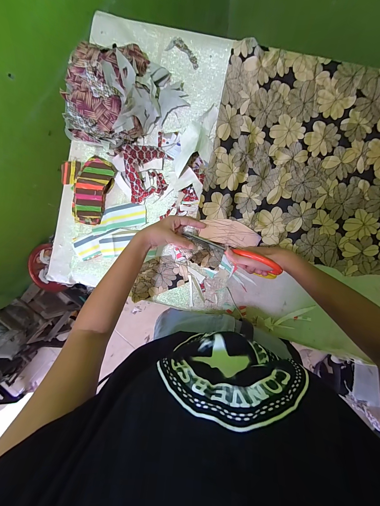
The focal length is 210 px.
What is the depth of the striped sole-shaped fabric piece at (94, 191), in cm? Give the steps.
Edges: (101, 158), (80, 223)
Physical size ≈ 15.5 cm
Size in the image = √((101 − 80)² + (223 − 158)²) = 68 px
Depth = focal length × physical size ÷ size in the image = 210 × 15.5 ÷ 68 = 47.9 cm
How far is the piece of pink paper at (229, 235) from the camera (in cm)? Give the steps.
Edges: (200, 229), (260, 240)
Physical size ≈ 13.4 cm
Size in the image = √((260 − 200)² + (240 − 229)²) = 61 px
Depth = focal length × physical size ÷ size in the image = 210 × 13.4 ÷ 61 = 46.1 cm
